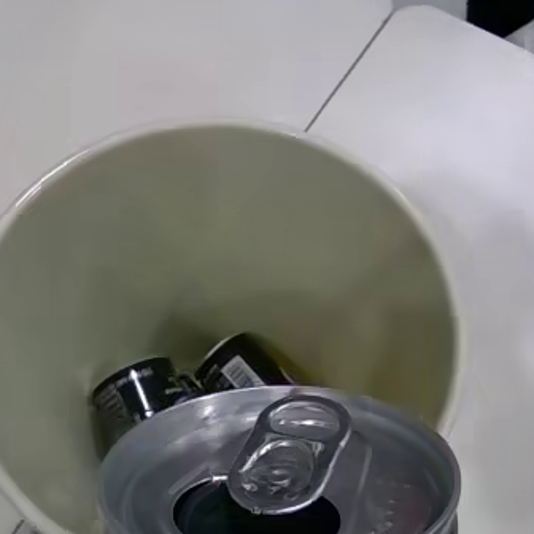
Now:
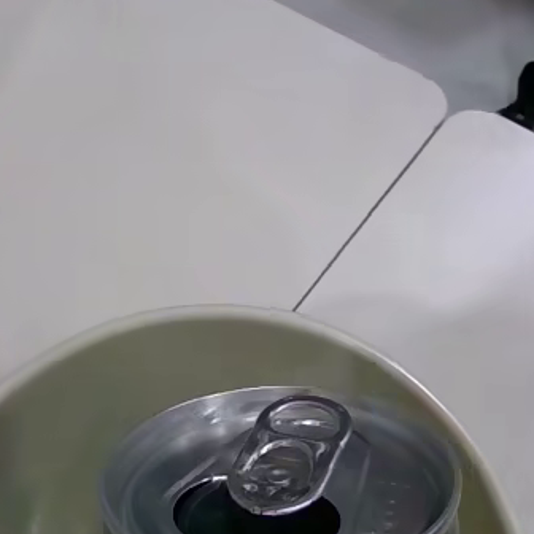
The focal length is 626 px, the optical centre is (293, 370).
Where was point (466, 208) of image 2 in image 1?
[413, 94]
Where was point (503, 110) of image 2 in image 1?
hidden
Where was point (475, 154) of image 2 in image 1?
[420, 46]
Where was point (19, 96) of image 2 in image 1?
out of view
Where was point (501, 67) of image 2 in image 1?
out of view
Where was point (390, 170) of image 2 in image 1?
[343, 63]
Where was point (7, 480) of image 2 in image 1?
[44, 271]
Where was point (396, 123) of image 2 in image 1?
[347, 20]
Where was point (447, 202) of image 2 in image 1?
[396, 89]
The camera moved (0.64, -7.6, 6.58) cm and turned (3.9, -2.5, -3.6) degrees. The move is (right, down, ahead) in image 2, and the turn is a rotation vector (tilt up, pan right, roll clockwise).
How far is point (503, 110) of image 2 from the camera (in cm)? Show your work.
Same point in image 1: hidden, so can't triangulate
Estimated depth ≈ 165.4 cm
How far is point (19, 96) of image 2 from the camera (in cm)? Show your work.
Same point in image 1: out of view, so can't triangulate
Estimated depth ≈ 57.4 cm
